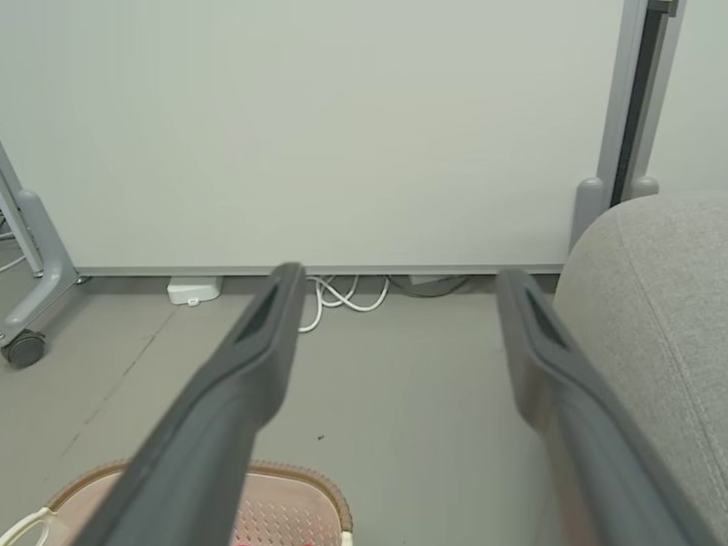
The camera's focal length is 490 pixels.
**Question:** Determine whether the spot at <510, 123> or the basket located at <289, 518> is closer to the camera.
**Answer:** The basket located at <289, 518>.

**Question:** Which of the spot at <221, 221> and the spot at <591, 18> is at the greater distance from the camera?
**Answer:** The spot at <221, 221>.

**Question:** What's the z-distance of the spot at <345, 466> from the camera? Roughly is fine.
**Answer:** 0.63 meters.

